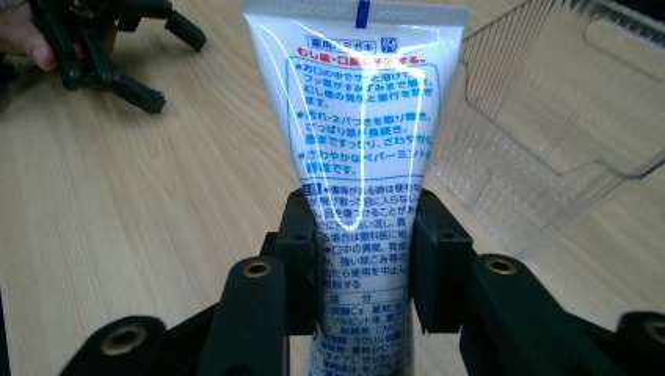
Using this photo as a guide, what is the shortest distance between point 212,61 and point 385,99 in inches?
13.11

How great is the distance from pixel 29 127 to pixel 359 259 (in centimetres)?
38.1

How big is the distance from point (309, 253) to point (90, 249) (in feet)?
0.810

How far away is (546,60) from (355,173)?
9.52 inches

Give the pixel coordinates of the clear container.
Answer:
[551,132]

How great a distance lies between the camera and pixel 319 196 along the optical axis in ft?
0.270

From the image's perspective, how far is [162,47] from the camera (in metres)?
0.377

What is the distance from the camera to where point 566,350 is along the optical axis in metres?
0.049

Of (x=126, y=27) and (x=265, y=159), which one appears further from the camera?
(x=126, y=27)

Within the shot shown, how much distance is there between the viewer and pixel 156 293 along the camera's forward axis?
228 mm

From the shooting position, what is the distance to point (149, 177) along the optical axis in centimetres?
28.1

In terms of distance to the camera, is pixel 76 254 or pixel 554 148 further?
pixel 554 148

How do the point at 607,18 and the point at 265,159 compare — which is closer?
the point at 607,18

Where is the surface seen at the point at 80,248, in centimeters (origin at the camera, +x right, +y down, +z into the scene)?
(-18.5, 4.5, 24.9)

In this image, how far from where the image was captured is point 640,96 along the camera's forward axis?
21.7 centimetres

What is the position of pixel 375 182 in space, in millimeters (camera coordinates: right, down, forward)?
(10, -1, 81)

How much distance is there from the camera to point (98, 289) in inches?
9.12

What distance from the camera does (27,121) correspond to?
32.3 centimetres
